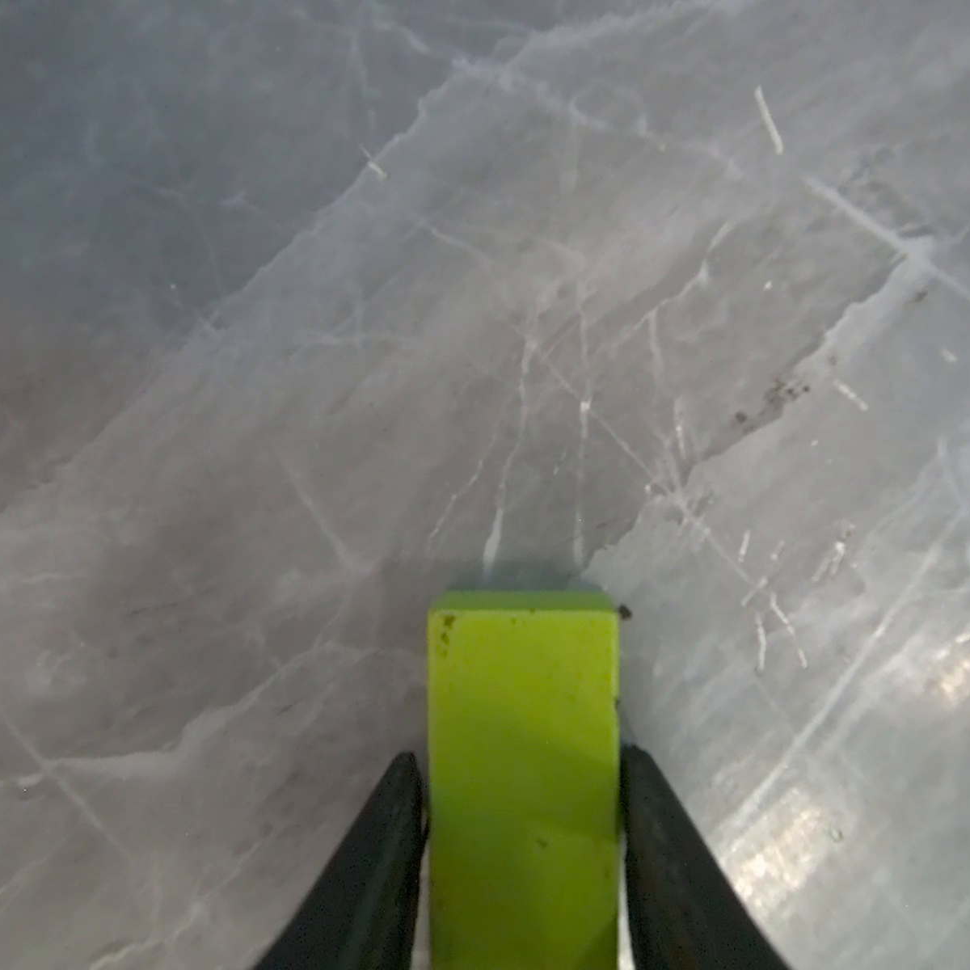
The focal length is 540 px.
Q: The lime-green block at (x=523, y=689) — how much sideways and how much up or down to line up? Roughly is fine.
A: 0 cm left and 2 cm up.
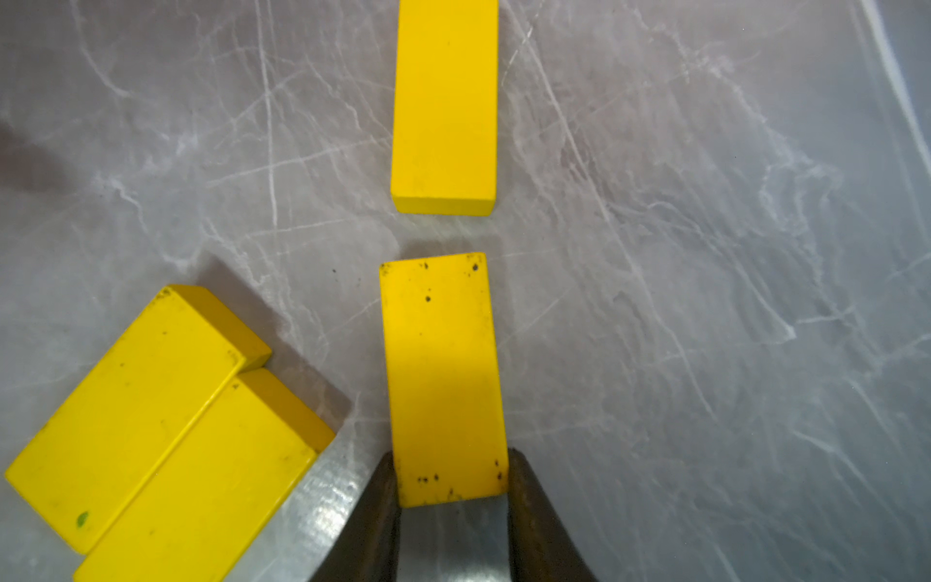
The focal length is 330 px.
Q: The yellow block at (x=442, y=377) — how much sideways and how much up or down to line up? Roughly is fine.
A: 0 cm left and 3 cm up.
